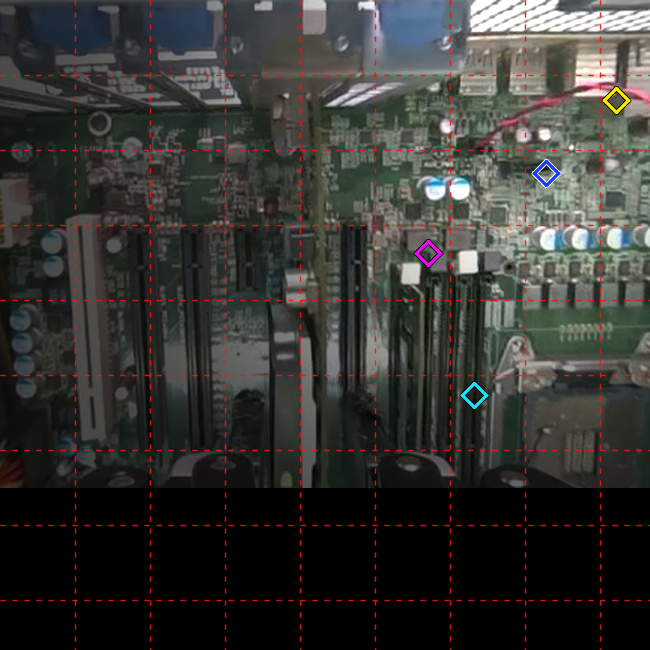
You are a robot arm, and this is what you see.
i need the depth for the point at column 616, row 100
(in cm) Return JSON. {"estimate_cm": 20.9}
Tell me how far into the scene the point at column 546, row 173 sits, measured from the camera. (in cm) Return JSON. {"estimate_cm": 23.3}
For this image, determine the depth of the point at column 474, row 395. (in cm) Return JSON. {"estimate_cm": 24.7}
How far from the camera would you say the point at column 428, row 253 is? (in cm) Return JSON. {"estimate_cm": 23.6}
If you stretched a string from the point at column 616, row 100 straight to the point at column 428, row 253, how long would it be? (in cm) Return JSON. {"estimate_cm": 8.4}
